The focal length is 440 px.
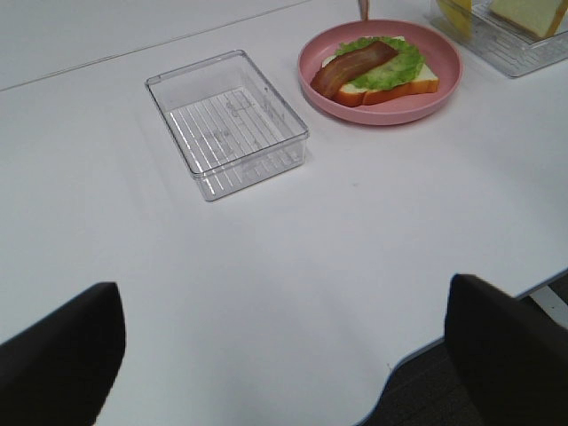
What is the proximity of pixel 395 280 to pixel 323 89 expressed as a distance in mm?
267

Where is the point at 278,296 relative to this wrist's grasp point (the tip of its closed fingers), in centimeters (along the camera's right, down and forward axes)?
(-0.4, 6.1, 27.3)

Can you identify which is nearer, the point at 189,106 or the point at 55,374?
the point at 55,374

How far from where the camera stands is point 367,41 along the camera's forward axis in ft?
1.976

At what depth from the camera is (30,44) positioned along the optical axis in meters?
0.701

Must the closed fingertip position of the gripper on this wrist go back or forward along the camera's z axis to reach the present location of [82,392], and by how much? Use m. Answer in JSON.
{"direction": "back", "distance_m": 0.023}

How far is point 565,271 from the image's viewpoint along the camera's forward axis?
1.309 ft

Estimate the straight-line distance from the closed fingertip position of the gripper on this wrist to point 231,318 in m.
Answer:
0.276

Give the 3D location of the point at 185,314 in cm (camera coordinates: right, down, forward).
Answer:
(-8.5, 10.7, 38.7)

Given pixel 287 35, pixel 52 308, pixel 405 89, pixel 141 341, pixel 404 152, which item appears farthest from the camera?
pixel 287 35

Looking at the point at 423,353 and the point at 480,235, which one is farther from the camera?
the point at 480,235

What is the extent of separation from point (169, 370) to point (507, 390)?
313 millimetres

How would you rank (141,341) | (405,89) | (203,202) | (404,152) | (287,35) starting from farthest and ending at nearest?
(287,35), (405,89), (404,152), (203,202), (141,341)

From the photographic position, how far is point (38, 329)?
9.1 cm

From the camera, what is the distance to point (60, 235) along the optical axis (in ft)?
1.482

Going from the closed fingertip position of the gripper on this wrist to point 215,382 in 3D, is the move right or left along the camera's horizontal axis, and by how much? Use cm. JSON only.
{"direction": "left", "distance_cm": 5.3}

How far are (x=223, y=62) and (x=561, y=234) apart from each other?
42.7cm

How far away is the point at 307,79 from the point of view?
1.927ft

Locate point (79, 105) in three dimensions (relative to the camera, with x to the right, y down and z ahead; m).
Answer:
(-0.272, -0.118, 0.592)

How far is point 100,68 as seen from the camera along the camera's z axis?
0.646m

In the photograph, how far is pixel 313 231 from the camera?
0.438 m

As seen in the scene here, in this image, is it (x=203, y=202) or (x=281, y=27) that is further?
(x=281, y=27)

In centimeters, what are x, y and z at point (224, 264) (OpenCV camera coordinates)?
(-5.5, 6.8, 41.9)

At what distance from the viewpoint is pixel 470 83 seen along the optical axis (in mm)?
577

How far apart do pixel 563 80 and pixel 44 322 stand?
0.657 meters

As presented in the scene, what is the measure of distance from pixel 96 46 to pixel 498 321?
2.383 feet

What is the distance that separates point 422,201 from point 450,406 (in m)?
0.701
